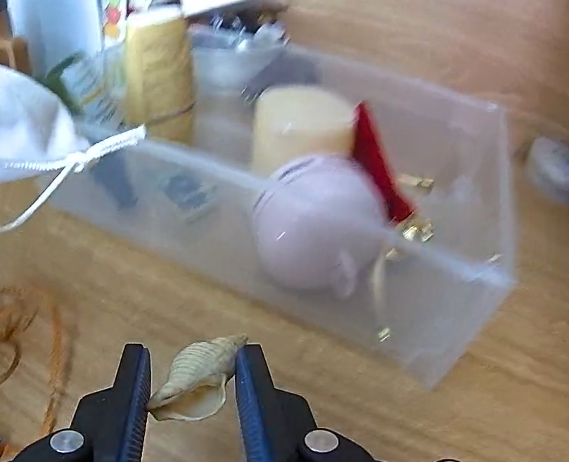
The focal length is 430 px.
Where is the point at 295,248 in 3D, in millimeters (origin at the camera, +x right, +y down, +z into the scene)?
(5, 7, 176)

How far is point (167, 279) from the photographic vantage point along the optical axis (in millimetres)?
216

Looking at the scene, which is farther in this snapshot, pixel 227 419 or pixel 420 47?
pixel 420 47

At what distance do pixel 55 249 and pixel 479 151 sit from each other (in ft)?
0.892

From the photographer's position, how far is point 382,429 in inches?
6.75

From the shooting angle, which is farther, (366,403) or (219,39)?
(219,39)

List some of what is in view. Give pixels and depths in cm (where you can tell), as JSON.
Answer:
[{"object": "small cream seashell", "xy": [195, 380], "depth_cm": 10.6}, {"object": "yellow can", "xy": [157, 74], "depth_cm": 23.2}, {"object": "clear plastic bin", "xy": [463, 278]}, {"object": "cream candle", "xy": [301, 124], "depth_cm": 21.0}]

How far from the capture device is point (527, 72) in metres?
0.331

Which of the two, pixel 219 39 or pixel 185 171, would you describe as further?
pixel 219 39

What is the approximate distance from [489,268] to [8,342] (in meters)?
0.209

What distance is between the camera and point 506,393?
19.1cm

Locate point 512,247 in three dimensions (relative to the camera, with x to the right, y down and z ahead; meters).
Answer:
(0.088, 0.005, 0.149)

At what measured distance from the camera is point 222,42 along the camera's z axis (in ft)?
0.987

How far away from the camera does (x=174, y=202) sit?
0.189 metres

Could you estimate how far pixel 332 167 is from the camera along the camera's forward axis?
0.189 metres

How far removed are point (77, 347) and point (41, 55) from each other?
31.7 cm

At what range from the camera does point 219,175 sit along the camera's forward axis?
0.166m

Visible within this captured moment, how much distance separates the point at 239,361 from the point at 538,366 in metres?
0.187
